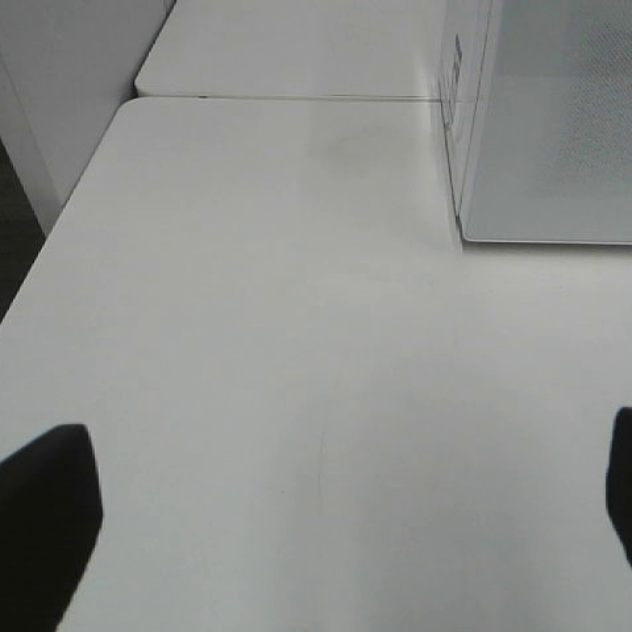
[request] how far to strafe and how far to raise or lower to aim at the microwave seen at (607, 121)
Measure in cm. Just the number. Count right and up as positive.
[reply] [+18.2, +2.0]
[request] What advance is still needed to bring the fingertips level with the microwave, in cm? Just the number.
[reply] 35.1
